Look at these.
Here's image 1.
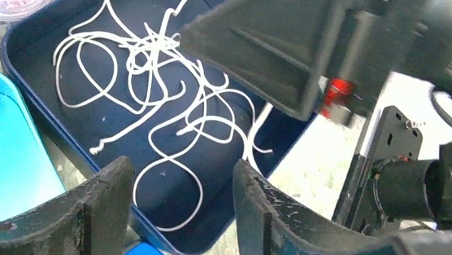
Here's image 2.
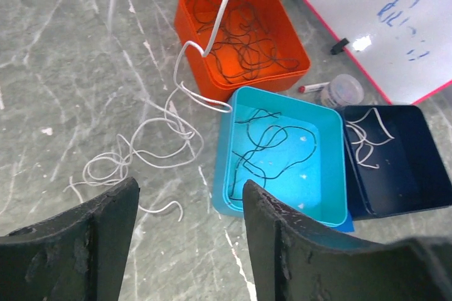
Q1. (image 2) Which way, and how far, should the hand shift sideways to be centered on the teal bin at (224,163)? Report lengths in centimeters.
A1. Something like 3.7 centimeters to the right.

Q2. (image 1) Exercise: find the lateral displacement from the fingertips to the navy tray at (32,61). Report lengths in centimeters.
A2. Looks like 11.2 centimeters to the left.

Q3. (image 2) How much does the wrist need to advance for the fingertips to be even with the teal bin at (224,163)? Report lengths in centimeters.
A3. 14.2 centimeters forward.

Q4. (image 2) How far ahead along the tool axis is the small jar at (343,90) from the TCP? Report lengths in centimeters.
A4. 29.0 centimeters in the pointing direction.

